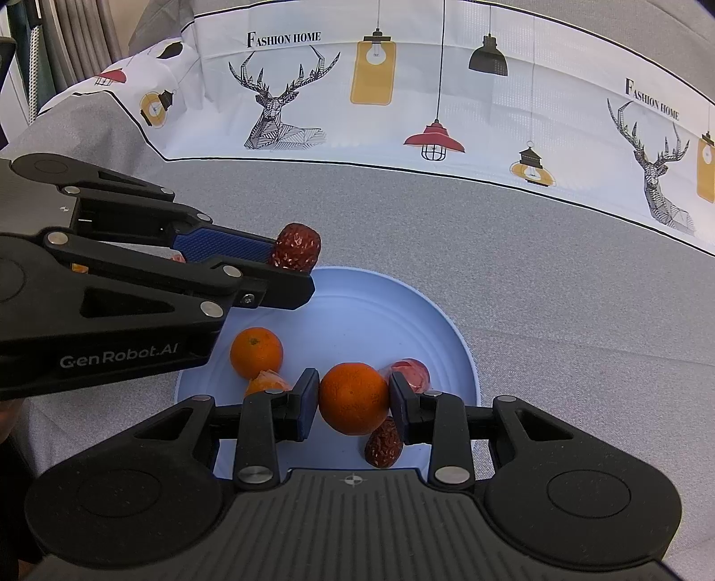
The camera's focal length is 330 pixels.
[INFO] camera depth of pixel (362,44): 401 mm
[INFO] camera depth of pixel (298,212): 349 mm
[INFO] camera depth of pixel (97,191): 100 mm
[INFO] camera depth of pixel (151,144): 421 mm
